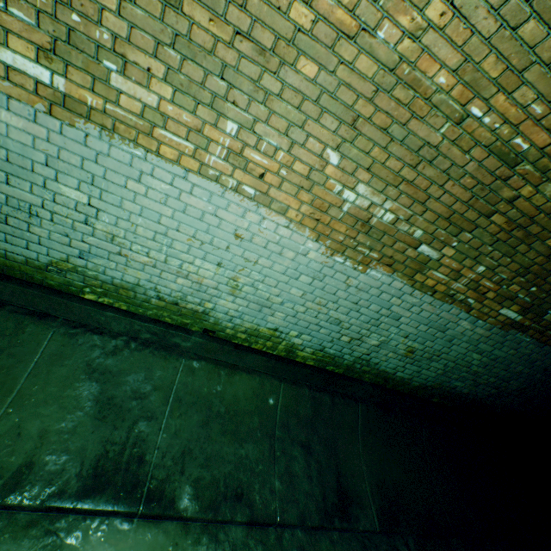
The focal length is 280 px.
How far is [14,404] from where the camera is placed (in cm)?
228

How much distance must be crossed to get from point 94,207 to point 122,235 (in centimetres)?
30

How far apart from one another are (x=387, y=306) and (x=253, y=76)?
2.57 meters

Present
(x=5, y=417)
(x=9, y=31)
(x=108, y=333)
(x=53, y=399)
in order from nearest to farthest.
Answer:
(x=9, y=31) < (x=5, y=417) < (x=53, y=399) < (x=108, y=333)

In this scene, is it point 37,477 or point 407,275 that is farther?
point 407,275

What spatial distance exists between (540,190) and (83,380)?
431cm

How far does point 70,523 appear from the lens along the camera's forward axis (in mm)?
2053

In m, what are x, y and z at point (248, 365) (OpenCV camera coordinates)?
(-0.33, 1.10, 3.38)

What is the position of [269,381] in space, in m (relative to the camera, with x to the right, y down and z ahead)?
(-0.08, 1.31, 3.40)

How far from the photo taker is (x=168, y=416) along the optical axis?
276 cm

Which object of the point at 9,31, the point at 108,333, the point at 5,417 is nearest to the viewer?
the point at 9,31

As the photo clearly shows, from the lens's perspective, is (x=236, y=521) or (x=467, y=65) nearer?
(x=467, y=65)

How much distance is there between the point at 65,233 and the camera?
2.37 metres

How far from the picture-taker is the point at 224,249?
8.43 ft

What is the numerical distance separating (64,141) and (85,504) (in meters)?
2.69

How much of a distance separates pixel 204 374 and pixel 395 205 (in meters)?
2.62

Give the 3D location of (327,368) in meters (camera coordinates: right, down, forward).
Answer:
(0.70, 1.26, 3.72)

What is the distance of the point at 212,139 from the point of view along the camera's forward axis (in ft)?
6.63

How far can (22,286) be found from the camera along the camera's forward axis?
2.54 meters

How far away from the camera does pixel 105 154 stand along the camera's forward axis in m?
2.04

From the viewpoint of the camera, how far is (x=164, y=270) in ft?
8.71

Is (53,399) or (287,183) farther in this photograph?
(53,399)

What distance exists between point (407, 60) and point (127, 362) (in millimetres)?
3370
